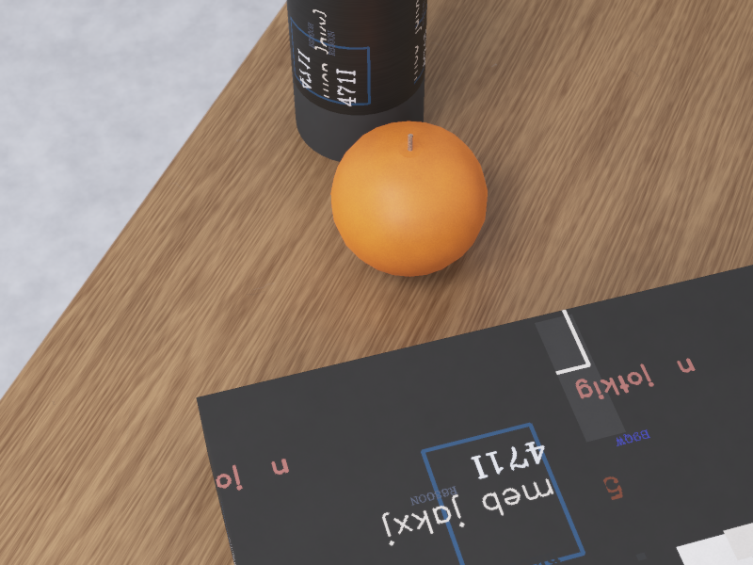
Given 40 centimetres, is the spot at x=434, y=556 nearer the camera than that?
No
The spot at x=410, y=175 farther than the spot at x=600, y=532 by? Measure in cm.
Roughly 9.8 centimetres
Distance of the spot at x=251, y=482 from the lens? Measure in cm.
Roughly 60.1 centimetres
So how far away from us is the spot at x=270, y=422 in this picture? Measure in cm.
Roughly 62.0 centimetres
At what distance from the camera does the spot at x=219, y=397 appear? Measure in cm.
Roughly 62.8 centimetres
